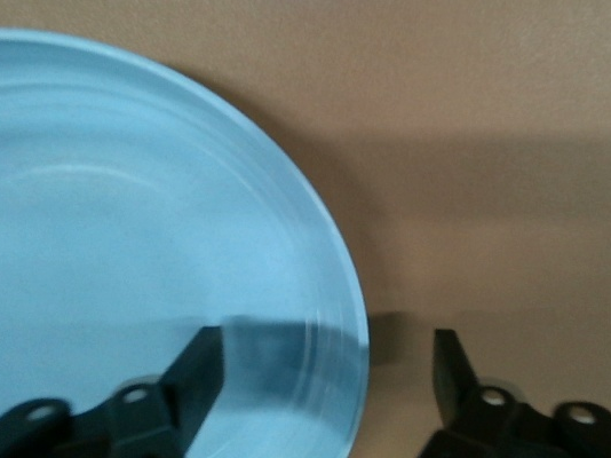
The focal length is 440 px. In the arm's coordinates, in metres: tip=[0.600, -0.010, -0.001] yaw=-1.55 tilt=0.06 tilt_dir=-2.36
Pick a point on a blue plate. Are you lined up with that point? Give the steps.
Blue plate: at (153, 220)
Going straight down, the gripper lands at: (331, 346)
Gap right in the picture: about -0.059 m
Gap up in the picture: about 0.050 m
Picture right, in the arm's axes = (cos(yaw), sin(yaw)) = (cos(-1.55), sin(-1.55)) = (0.021, -1.000)
Picture up, in the arm's axes = (-sin(yaw), cos(yaw)) = (1.000, 0.021)
Move = gap right * picture right + gap up * picture up = -0.059 * (0.021, -1.000) + 0.050 * (1.000, 0.021) = (0.049, 0.060) m
New position = tip + move = (0.600, -0.010) + (0.049, 0.060) = (0.649, 0.050) m
Length of the move = sqrt(0.049^2 + 0.060^2) = 0.077 m
Lined up (within 0.02 m)? 0.077 >= 0.02, so no
